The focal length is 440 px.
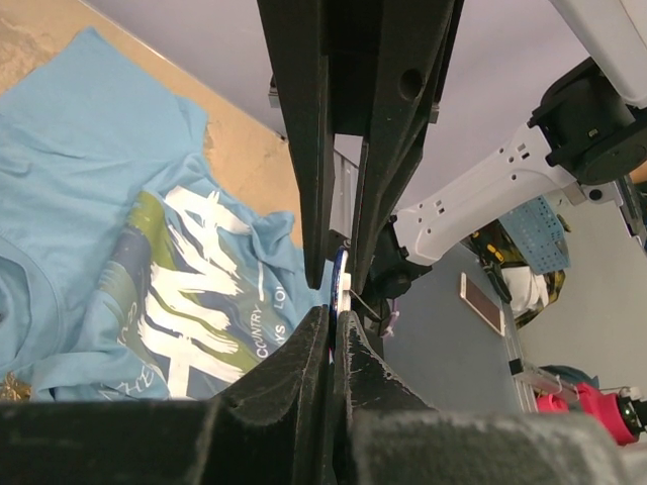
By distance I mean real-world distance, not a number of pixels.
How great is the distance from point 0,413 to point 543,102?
18.24 inches

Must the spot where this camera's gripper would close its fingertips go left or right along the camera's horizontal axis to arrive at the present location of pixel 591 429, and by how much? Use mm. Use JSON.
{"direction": "right", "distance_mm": 16}

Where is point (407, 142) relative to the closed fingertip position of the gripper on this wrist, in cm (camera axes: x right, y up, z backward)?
(2.8, 6.3, -1.5)

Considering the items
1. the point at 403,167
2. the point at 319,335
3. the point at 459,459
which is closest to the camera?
the point at 459,459

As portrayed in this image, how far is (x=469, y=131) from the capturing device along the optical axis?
75.5 cm

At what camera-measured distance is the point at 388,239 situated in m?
0.527

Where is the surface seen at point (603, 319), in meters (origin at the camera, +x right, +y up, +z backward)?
(1.576, -0.436, -2.330)

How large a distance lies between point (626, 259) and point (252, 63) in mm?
2538

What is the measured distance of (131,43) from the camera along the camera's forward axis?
23.24 inches

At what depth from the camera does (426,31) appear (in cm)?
13.2

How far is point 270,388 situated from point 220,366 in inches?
14.79

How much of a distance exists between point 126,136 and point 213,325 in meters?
0.238

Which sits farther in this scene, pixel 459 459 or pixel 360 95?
pixel 360 95

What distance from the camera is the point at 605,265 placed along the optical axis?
2436 mm

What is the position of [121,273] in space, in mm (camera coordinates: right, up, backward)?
(-171, -26, -383)

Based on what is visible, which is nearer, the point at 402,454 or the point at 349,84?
the point at 402,454

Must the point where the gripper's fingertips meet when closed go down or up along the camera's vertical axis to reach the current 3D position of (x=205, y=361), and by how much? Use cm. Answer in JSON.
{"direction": "down", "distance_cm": 8.9}

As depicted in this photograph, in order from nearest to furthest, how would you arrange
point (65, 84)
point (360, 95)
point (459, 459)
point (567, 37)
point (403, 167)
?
point (459, 459) → point (360, 95) → point (403, 167) → point (65, 84) → point (567, 37)

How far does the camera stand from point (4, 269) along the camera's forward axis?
361 millimetres

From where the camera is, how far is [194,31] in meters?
0.642

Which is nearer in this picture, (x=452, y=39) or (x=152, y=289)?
(x=452, y=39)

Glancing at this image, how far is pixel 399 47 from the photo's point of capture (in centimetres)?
13.6

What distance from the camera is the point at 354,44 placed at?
5.76 inches

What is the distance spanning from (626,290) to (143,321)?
2667 millimetres

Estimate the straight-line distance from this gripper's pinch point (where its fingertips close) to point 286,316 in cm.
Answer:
38.3

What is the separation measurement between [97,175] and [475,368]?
666 mm

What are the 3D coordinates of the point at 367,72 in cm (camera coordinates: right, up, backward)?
(1.5, 5.8, -14.9)
